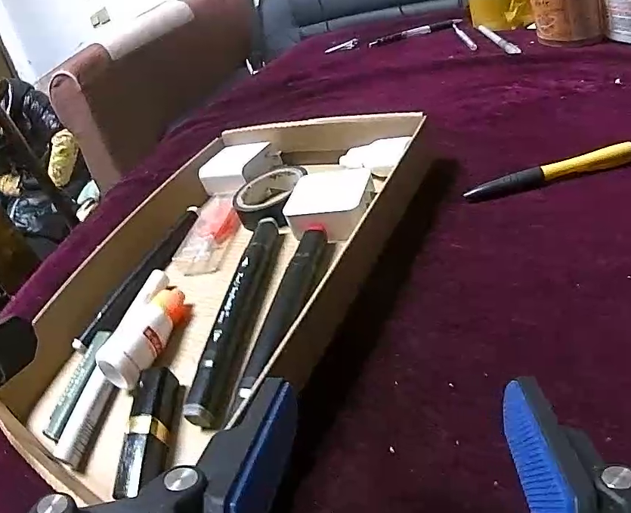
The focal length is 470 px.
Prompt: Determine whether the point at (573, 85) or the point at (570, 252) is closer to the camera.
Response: point at (570, 252)

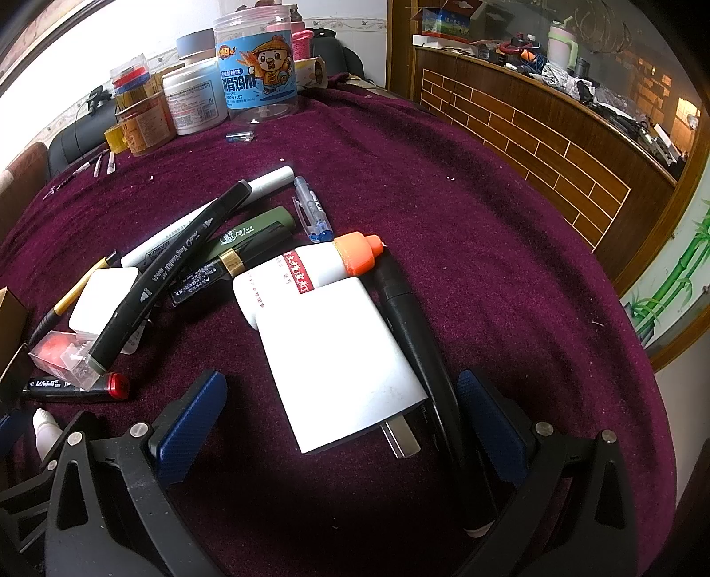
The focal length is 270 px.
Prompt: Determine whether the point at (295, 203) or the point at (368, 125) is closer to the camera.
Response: point at (295, 203)

